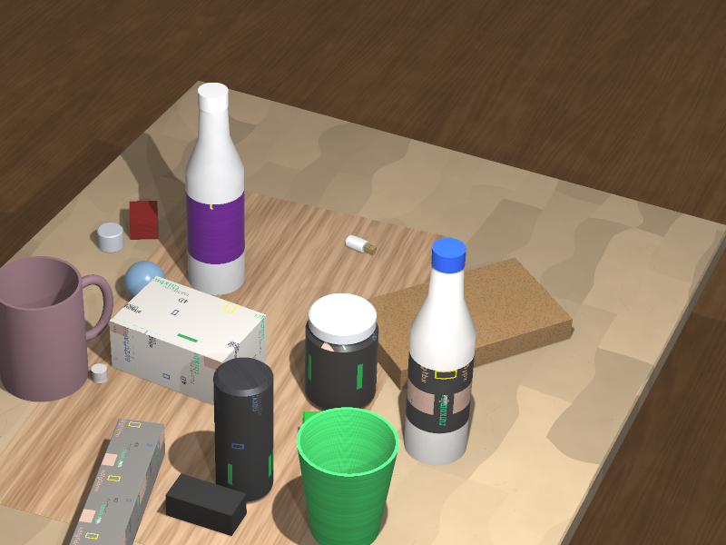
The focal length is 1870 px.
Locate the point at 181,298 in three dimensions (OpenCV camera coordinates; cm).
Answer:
(-17.9, 2.6, 185.6)

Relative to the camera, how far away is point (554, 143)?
3.479 m

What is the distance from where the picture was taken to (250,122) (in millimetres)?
2231

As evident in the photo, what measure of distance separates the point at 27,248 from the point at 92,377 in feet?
0.778

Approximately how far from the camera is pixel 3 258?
10.304ft

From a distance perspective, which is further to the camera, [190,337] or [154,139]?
[154,139]

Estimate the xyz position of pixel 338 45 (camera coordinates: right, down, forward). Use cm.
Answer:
(-4.8, -45.3, 374.3)

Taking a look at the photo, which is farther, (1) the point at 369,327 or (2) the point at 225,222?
(2) the point at 225,222

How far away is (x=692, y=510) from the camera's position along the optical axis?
8.871 ft

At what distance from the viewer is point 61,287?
6.005 feet

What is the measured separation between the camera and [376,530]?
1.667 meters

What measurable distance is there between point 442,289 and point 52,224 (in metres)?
0.575

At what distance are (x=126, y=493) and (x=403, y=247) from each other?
505mm

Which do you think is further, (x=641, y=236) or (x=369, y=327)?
(x=641, y=236)

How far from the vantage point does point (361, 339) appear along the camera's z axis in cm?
176.5

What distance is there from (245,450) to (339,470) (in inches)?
3.51

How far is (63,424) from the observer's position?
70.45 inches
